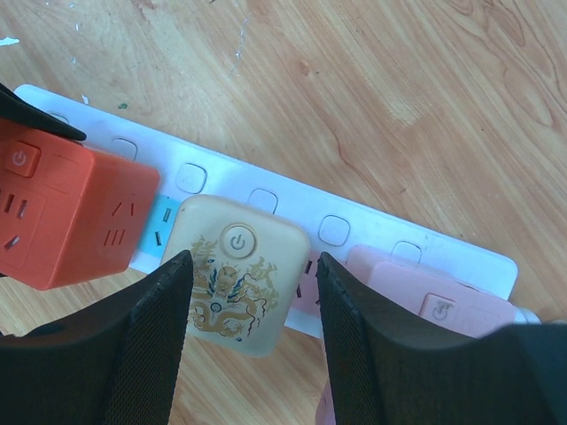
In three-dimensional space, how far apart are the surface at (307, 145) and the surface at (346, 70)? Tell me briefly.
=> About 52 mm, straight-line.
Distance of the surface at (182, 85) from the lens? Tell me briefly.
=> About 237 mm from the camera.
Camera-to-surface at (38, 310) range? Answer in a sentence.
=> I'd say 243 mm.
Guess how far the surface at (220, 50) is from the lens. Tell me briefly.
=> About 237 mm.
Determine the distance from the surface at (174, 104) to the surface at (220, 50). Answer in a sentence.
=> It comes to 45 mm.
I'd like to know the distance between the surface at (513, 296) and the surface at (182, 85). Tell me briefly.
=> roughly 245 mm
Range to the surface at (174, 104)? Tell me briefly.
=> Somewhere near 238 mm.
